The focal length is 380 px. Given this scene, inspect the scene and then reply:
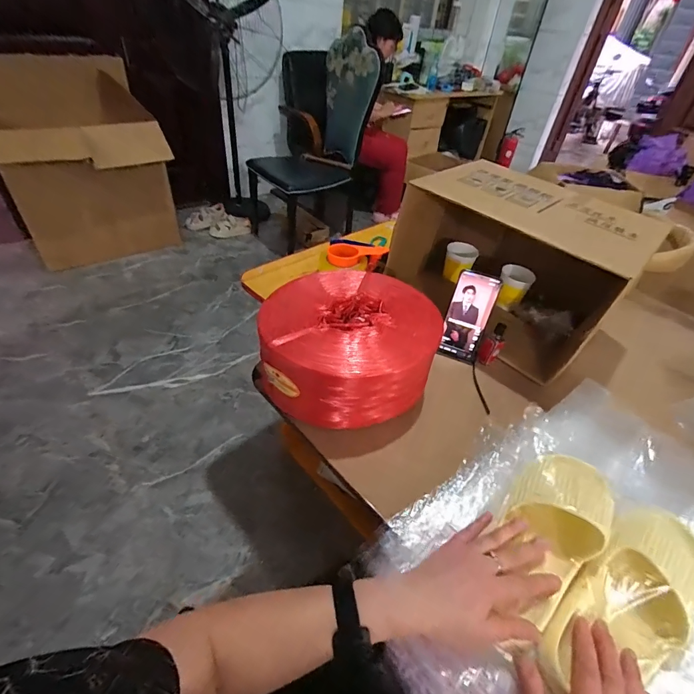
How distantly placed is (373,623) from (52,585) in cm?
105.5

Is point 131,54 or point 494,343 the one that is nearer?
point 494,343

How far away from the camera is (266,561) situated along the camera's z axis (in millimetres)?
1101

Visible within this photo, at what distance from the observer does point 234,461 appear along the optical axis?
1257 millimetres

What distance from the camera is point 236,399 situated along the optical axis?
1.445 meters

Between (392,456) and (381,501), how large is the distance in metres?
0.065

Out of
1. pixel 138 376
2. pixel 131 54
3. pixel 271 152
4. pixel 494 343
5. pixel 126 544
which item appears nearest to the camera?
pixel 494 343

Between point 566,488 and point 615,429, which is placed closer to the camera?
point 566,488

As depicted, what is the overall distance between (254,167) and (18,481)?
73.76 inches

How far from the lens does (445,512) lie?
48.1 centimetres

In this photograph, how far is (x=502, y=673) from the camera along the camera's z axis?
14.71 inches

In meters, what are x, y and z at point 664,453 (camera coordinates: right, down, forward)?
(0.455, 0.152, 0.544)

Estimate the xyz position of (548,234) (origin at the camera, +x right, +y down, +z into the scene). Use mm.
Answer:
(335, -187, 631)

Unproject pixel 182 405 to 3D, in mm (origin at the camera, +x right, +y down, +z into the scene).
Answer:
(-617, 218, 1418)

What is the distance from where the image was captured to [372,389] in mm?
583

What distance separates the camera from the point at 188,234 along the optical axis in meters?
2.272

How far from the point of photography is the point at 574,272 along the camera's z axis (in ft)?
2.639

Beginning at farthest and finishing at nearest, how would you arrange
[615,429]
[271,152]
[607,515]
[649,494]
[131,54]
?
[271,152]
[131,54]
[615,429]
[649,494]
[607,515]

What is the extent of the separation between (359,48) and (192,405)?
6.337 feet

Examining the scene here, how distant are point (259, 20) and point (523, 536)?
270.9 cm

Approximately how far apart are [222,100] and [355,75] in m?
0.804

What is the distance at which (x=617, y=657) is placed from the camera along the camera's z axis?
36.9 cm

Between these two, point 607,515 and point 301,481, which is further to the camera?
point 301,481
